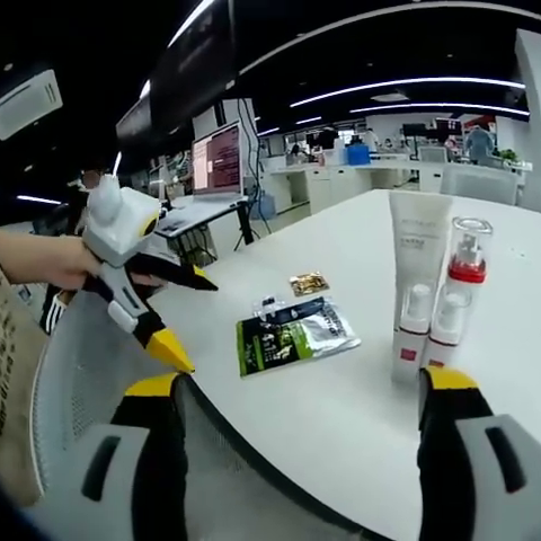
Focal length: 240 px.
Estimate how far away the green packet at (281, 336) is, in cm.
34.3
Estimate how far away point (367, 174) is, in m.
2.699
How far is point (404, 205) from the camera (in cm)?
19.3
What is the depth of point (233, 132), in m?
0.584
